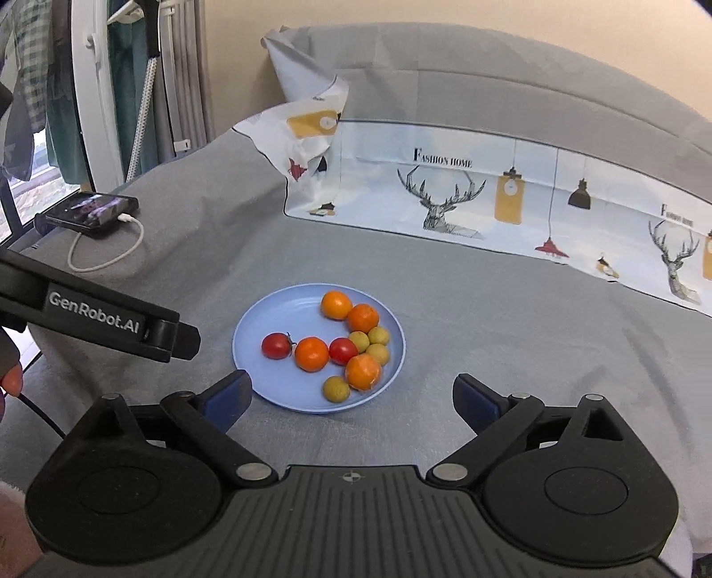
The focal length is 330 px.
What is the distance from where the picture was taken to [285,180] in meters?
0.585

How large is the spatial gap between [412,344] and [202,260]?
303 millimetres

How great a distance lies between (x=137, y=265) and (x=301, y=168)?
428mm

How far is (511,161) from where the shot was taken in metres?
0.597

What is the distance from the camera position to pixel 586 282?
1.637 ft

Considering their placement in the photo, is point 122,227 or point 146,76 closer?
point 122,227

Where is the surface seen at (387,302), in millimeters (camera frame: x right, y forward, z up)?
(47, 461, -6)

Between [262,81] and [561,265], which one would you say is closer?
[561,265]

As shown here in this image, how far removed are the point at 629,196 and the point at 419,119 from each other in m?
0.499

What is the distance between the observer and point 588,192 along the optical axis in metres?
0.557

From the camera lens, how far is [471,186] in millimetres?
649

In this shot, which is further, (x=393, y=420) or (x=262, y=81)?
(x=262, y=81)

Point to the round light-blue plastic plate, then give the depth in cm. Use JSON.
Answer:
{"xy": [267, 325], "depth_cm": 40.3}

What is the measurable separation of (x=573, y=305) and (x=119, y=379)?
2.091 ft

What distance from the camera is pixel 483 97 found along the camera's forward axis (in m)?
0.555

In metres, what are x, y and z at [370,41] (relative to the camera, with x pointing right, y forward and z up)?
(0.037, 0.567, 0.557)

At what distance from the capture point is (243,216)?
0.499 m

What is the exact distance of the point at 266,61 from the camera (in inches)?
30.84
